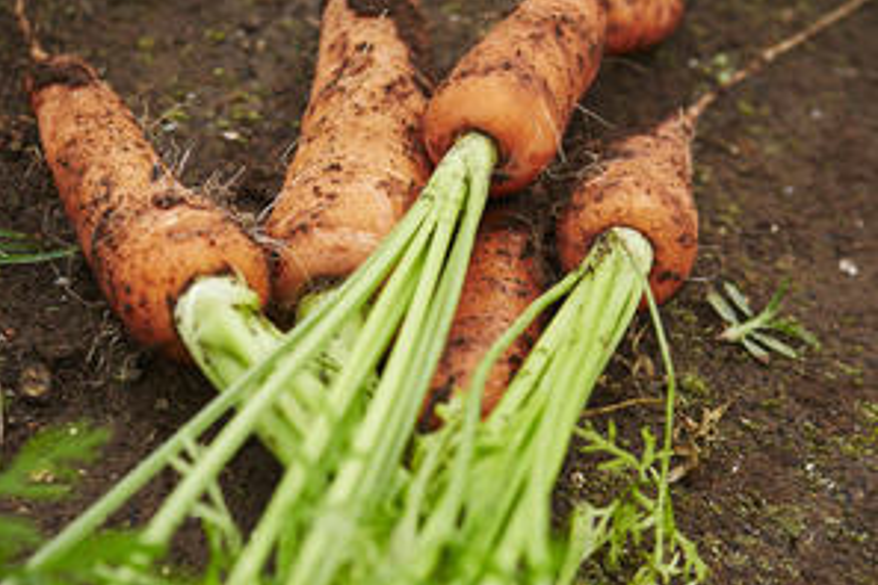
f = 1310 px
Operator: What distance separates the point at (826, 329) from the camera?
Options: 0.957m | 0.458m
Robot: 0.458m
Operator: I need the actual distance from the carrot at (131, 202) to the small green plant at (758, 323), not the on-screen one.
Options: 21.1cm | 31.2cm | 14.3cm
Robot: 21.1cm
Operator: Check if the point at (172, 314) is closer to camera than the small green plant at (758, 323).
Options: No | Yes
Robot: Yes
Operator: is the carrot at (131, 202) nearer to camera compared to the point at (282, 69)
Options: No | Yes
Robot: Yes
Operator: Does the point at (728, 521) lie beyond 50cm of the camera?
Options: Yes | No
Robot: No
